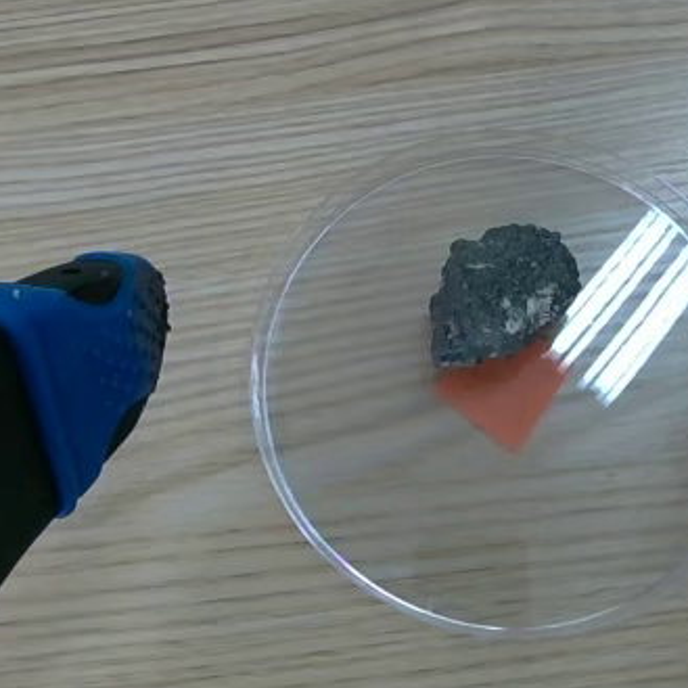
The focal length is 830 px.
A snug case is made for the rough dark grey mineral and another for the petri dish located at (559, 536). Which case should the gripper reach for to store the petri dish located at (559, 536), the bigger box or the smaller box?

The bigger box.

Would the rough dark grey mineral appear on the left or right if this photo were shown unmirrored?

Right.

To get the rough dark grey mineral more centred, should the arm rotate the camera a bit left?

No.

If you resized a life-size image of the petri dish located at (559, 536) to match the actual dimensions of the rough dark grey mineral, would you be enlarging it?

No.

